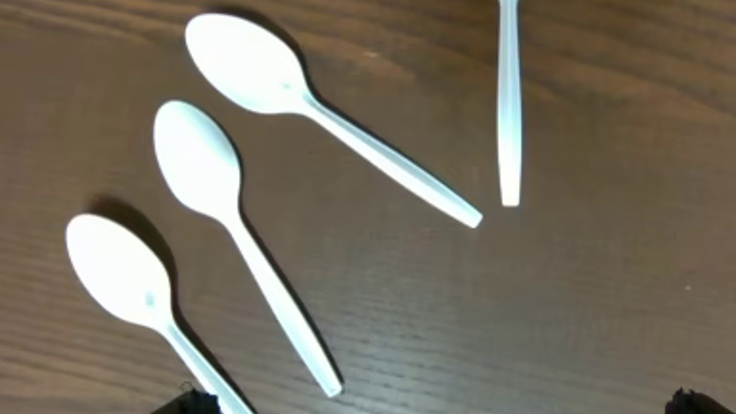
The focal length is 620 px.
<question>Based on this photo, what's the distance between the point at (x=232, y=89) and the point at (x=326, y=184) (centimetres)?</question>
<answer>6.5</answer>
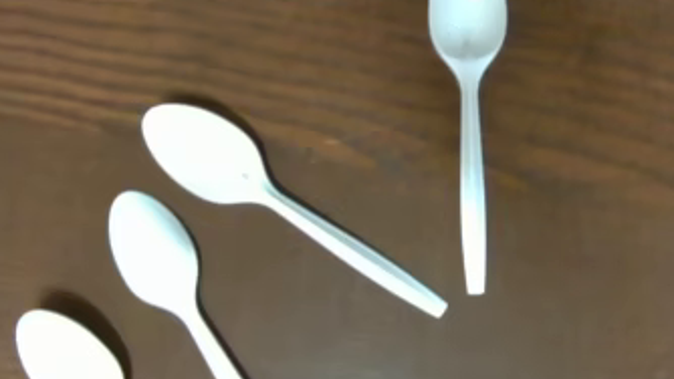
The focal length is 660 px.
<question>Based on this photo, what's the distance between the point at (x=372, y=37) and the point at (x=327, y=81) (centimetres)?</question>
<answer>3.1</answer>
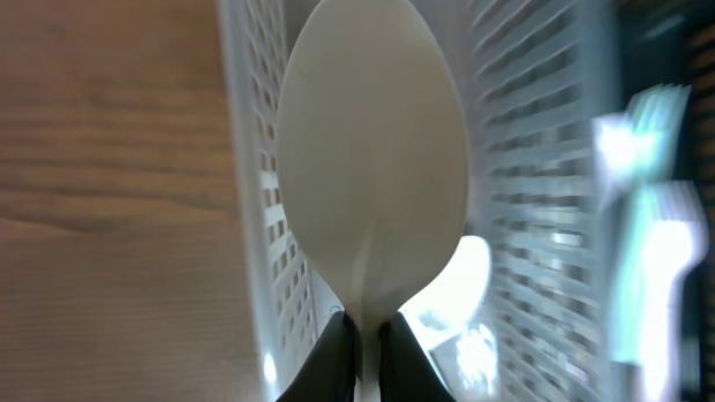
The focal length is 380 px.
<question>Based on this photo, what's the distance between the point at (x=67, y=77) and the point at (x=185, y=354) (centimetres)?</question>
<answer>16.4</answer>
